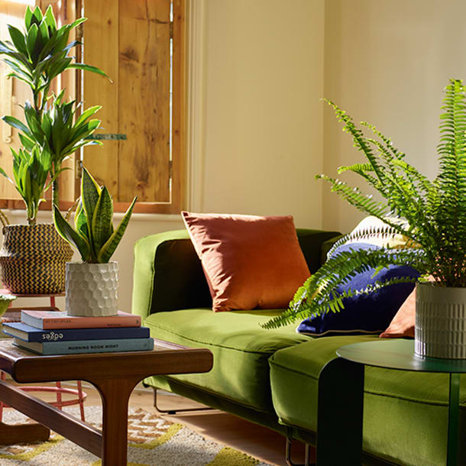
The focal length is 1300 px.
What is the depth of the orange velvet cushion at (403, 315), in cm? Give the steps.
Edges: (415, 289), (381, 337)
Actual size ~ 16.9 cm
Size in pixels = sqrt((415 - 381)**2 + (337 - 289)**2) = 59 px
Distance from the camera = focal length * actual size / size in pixels = 1300 * 16.9 / 59 = 372.4 cm
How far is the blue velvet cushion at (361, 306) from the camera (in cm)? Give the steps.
Edges: (371, 243), (327, 335)
Actual size ~ 31.0 cm
Size in pixels = sqrt((371 - 327)**2 + (335 - 243)**2) = 102 px
Distance from the camera = focal length * actual size / size in pixels = 1300 * 31.0 / 102 = 395.1 cm
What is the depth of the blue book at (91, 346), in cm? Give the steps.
Edges: (14, 344), (153, 344)
Actual size ~ 33.0 cm
Size in pixels = 153 - 14 = 139 px
Distance from the camera = focal length * actual size / size in pixels = 1300 * 33.0 / 139 = 308.6 cm
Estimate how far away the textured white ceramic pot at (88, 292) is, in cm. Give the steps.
Edges: (91, 263), (91, 316)
Actual size ~ 13.0 cm
Size in pixels = 316 - 263 = 53 px
Distance from the camera = focal length * actual size / size in pixels = 1300 * 13.0 / 53 = 318.9 cm
